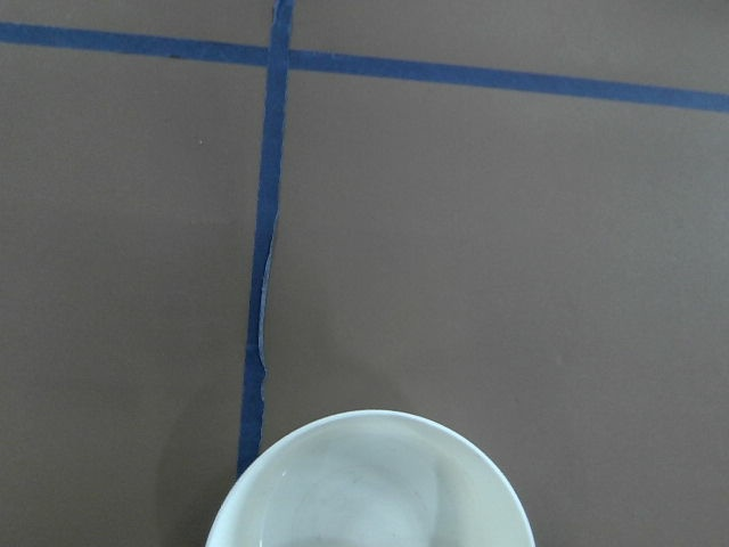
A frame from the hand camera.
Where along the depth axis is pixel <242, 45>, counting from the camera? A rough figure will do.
25 centimeters
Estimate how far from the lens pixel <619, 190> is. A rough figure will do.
26 centimeters
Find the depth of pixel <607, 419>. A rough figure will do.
25 centimeters
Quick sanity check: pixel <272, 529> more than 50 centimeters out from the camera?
no
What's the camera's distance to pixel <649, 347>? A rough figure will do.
26 centimeters
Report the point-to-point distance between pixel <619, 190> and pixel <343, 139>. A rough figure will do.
14 centimeters
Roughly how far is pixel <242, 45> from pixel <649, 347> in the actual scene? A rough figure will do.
24 centimeters
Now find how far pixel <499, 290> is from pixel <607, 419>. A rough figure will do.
8 centimeters
